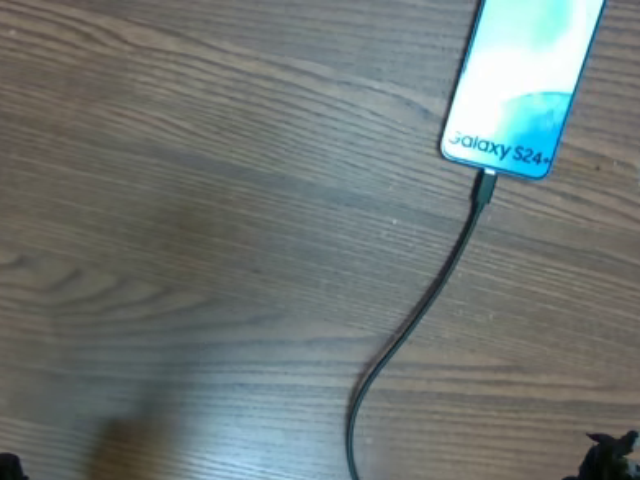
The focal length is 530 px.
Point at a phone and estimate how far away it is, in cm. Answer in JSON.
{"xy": [534, 33], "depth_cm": 33.1}
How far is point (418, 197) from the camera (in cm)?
35.9
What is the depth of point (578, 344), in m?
0.385
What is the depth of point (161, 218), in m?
0.358
